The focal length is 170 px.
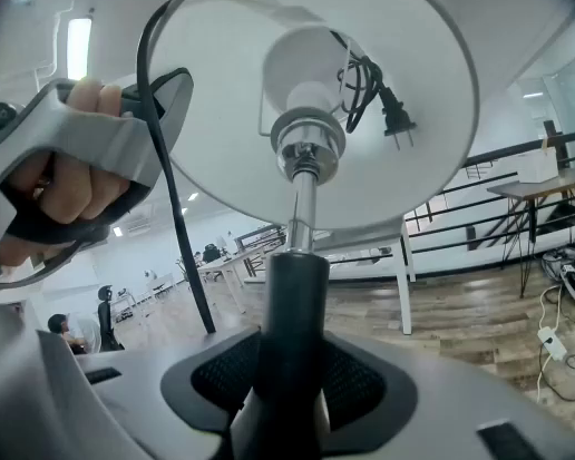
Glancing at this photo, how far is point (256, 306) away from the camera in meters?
2.329

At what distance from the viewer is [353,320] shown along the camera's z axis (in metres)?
1.389

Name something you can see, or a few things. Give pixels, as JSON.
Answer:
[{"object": "black cord", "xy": [171, 202]}]

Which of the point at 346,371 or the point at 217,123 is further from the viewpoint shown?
the point at 217,123

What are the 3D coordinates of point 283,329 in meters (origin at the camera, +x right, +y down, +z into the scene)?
(-0.002, 0.049, 0.075)

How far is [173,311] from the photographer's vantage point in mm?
3245

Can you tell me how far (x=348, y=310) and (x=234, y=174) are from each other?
70.57 inches

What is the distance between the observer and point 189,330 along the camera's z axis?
2192mm

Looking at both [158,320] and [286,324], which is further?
[158,320]

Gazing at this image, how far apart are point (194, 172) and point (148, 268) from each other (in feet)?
22.825

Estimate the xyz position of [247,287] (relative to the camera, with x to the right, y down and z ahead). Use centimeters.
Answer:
(-79.5, 114.9, 319.0)

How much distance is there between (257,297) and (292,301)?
2.799 metres

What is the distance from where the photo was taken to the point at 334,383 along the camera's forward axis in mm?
65

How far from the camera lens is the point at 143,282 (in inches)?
182.62

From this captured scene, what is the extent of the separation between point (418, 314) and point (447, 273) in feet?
2.057

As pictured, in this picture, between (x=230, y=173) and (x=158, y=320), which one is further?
(x=158, y=320)

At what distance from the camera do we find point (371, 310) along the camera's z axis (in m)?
1.401

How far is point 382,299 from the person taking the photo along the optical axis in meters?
1.470
